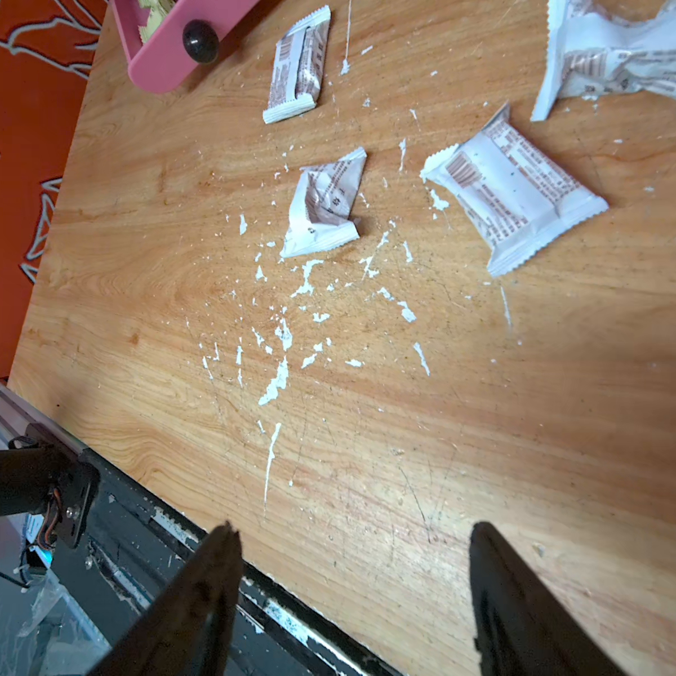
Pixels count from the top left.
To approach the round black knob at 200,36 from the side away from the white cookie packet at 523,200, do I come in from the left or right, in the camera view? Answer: left
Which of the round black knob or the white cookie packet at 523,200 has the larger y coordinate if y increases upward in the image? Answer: the round black knob
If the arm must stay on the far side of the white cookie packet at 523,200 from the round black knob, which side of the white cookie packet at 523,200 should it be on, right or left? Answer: right
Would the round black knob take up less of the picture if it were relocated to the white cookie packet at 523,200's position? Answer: no
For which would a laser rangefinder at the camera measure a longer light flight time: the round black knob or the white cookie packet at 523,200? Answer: the round black knob
